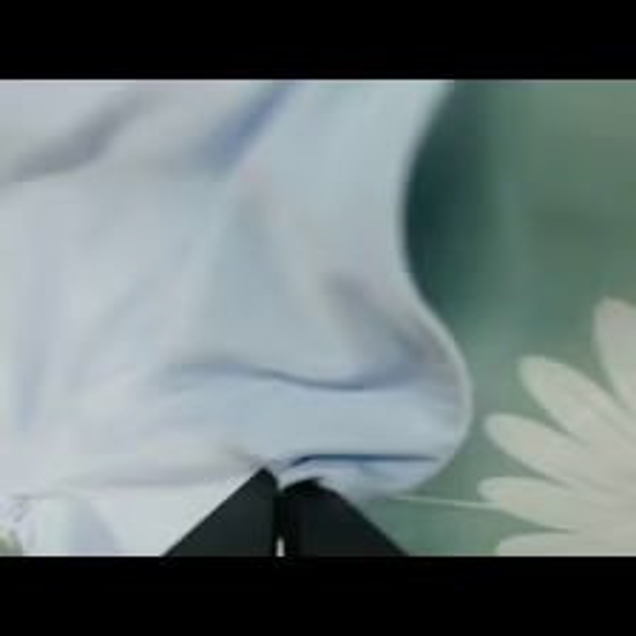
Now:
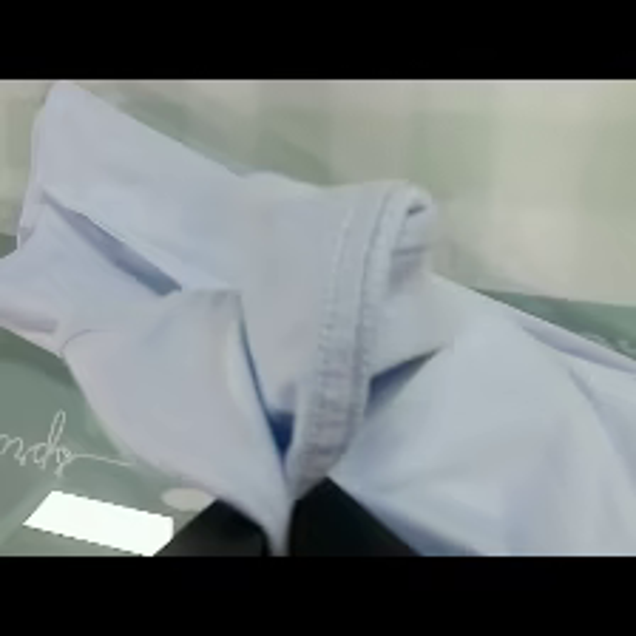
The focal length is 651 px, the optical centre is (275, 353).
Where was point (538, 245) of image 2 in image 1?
out of view
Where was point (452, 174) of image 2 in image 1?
out of view
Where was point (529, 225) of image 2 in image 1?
out of view
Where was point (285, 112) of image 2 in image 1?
out of view
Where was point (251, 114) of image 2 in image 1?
out of view
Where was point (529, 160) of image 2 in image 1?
out of view
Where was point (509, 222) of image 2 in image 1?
out of view
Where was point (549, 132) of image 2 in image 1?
out of view
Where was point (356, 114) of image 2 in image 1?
out of view
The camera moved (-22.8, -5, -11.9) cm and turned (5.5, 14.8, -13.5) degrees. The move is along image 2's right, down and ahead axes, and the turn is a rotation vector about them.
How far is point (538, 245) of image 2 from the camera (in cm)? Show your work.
Same point in image 1: out of view, so can't triangulate
Depth ≈ 30.5 cm
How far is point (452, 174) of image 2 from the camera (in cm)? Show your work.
Same point in image 1: out of view, so can't triangulate
Depth ≈ 31.3 cm
